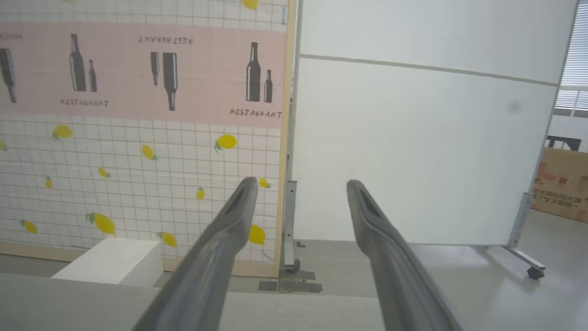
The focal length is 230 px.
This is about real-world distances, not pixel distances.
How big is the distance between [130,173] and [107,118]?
19.4cm

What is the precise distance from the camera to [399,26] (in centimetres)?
82.2

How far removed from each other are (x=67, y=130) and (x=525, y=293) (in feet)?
5.907

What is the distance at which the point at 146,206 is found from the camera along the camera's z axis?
80.1cm

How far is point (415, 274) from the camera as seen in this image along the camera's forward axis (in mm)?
63

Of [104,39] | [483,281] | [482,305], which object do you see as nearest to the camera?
[104,39]

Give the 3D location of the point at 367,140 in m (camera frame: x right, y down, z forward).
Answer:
(0.296, -0.098, 0.918)

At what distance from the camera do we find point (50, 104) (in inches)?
27.87

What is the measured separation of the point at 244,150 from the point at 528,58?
3.789 ft

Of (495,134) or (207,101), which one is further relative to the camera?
(495,134)

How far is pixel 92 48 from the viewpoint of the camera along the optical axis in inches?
26.24

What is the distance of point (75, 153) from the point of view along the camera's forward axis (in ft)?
2.467

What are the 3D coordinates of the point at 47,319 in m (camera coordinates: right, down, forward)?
(-0.351, 0.220, 0.295)

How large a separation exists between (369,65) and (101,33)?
2.928 feet

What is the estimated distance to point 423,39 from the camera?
833 millimetres

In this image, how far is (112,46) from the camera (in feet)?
2.186

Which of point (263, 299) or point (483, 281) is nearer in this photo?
point (263, 299)

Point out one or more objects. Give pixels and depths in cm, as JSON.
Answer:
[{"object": "white panel", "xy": [414, 151], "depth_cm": 93.0}]
